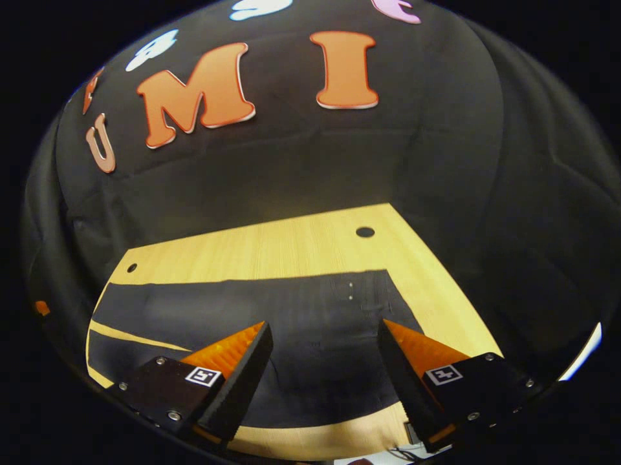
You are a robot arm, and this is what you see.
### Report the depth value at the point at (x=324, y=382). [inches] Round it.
10 in

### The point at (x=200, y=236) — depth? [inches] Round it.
26 in

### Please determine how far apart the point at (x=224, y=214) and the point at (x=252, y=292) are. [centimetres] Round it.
32 cm

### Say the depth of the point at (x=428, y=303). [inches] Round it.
14 in

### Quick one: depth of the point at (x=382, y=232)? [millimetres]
582 mm

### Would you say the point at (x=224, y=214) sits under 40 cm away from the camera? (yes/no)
no

